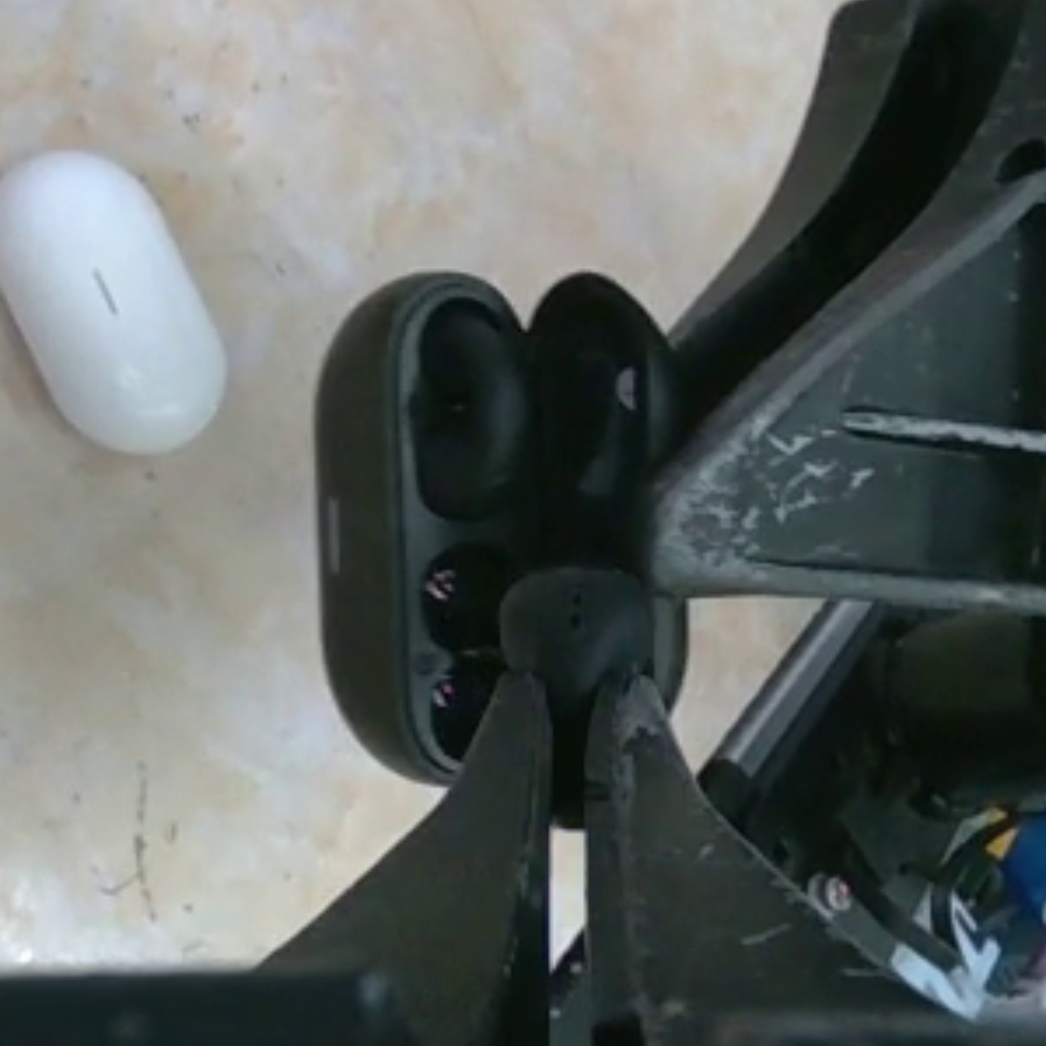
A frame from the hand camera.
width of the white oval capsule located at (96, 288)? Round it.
4 cm
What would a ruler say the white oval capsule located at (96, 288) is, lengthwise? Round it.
7 cm
